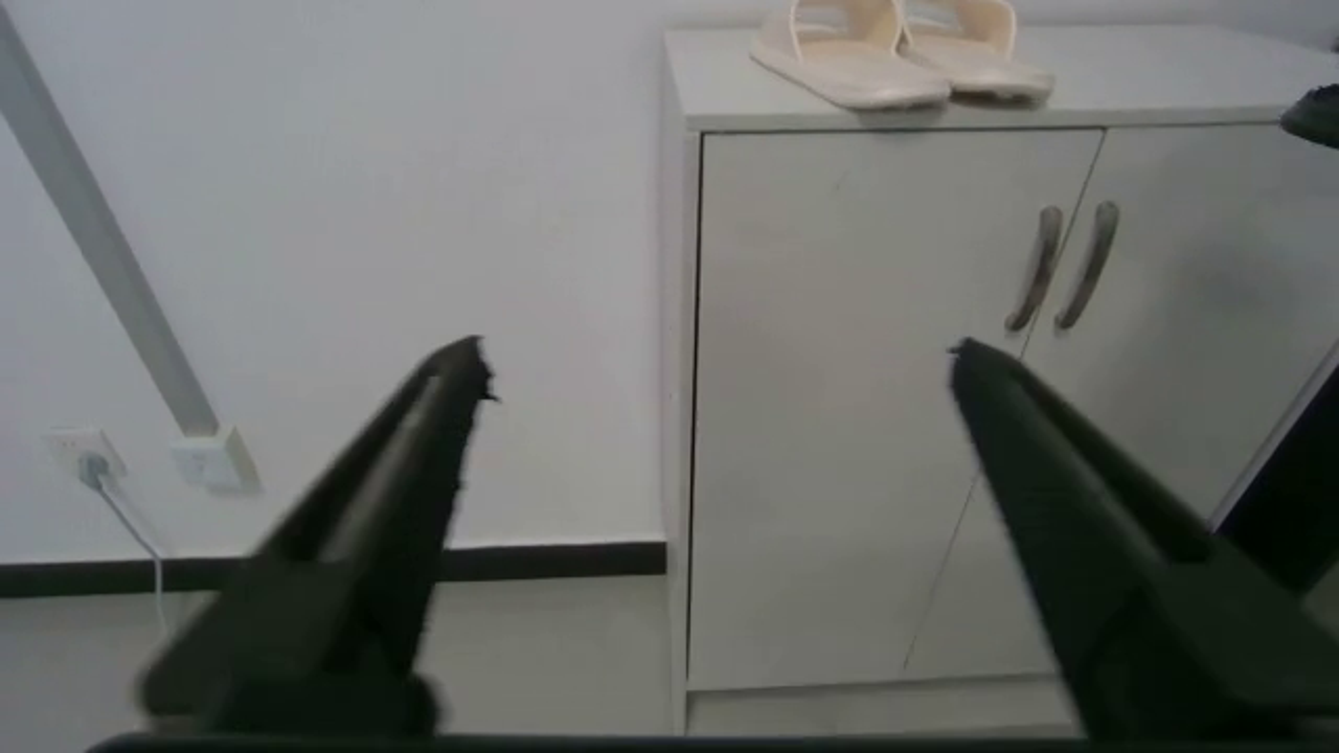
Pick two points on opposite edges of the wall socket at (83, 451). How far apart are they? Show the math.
Physical span ≈ 8.1 cm
Opposite edges: (51, 453), (114, 451)
Span in pixels = √((114 − 51)² + (453 − 451)²) = 63 px
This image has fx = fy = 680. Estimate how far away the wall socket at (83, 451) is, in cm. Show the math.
Depth = focal length × physical span / span in pixels = 680 × 8.1 / 63 = 87.4 cm
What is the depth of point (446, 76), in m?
0.697
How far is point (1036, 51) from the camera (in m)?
0.609
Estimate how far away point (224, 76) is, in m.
0.680
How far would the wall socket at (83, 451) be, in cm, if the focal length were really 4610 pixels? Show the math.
Depth = focal length × physical span / span in pixels = 4610 × 8.1 / 63 = 592.7 cm
